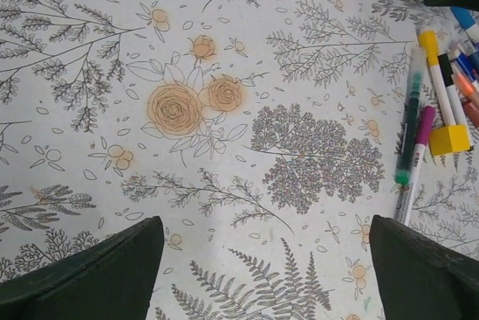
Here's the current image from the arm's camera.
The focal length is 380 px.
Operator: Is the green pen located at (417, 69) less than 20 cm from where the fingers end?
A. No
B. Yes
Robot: A
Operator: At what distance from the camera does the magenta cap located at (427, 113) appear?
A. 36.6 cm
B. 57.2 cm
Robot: A
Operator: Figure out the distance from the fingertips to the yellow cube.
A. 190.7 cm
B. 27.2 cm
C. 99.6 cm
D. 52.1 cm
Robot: B
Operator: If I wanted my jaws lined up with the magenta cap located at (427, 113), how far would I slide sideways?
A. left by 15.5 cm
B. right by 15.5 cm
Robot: B
